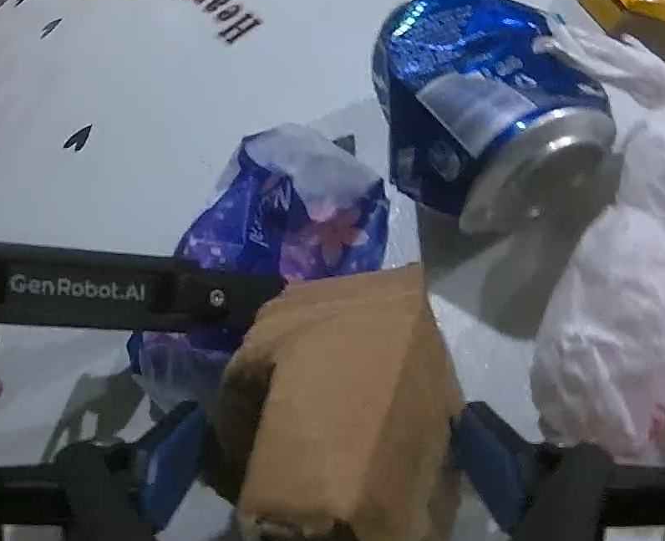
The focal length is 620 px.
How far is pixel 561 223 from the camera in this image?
230 millimetres

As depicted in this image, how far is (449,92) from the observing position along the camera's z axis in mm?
207

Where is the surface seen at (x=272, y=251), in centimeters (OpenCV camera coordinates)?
(-2.2, -0.7, 23.1)

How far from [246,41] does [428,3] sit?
0.602 ft

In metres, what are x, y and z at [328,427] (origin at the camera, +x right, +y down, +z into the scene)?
(-0.001, 0.030, 0.117)

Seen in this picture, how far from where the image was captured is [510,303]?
0.727 ft

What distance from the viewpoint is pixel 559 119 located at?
184 millimetres

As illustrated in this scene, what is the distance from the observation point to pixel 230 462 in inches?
5.10

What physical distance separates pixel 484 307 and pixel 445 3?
0.124 metres

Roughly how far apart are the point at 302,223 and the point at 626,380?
0.128m

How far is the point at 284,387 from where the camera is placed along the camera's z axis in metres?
0.123

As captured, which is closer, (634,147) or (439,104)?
(634,147)

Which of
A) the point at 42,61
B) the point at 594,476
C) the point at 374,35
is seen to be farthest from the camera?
the point at 42,61

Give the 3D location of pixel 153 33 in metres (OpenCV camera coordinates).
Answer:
(-0.144, -0.190, 0.459)

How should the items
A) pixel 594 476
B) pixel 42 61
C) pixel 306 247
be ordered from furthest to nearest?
pixel 42 61 > pixel 306 247 > pixel 594 476

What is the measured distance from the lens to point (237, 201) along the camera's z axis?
240mm

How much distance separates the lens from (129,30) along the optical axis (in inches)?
19.01

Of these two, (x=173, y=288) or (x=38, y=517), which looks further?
(x=173, y=288)

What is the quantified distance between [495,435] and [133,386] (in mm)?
203

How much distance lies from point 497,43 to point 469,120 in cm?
4.9

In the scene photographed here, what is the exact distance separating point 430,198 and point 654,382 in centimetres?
10.0

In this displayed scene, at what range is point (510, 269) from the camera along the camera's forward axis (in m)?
0.229
